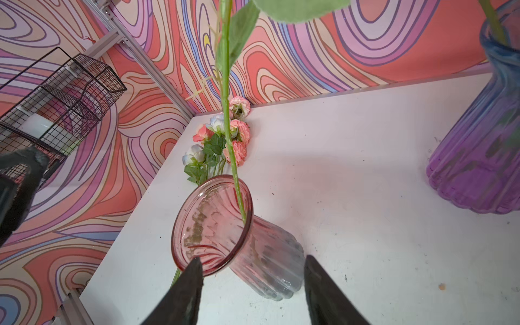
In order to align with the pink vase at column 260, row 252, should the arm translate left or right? That's right.
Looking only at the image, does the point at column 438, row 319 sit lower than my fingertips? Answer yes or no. Yes.
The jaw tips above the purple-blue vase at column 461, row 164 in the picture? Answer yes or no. No.
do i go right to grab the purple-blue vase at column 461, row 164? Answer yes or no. yes
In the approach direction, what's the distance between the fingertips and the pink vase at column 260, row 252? 0.083m in the pointing direction.
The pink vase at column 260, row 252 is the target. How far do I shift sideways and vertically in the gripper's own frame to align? It's 0.015m right and 0.095m down in the gripper's frame.
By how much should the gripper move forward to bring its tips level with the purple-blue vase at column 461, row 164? Approximately 0.143m.
